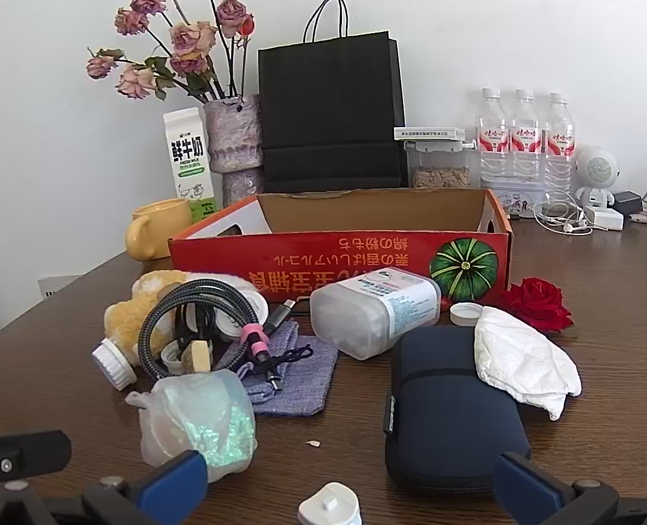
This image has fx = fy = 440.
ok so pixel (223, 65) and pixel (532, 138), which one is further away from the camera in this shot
pixel (223, 65)
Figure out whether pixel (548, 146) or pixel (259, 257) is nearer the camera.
pixel (259, 257)
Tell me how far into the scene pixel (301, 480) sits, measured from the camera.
20.8 centimeters
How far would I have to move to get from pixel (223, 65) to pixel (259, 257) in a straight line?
63.3 centimeters
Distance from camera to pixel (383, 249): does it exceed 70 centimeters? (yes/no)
no
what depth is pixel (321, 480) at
20.6 centimeters
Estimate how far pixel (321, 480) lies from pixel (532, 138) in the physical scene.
72.1 centimeters
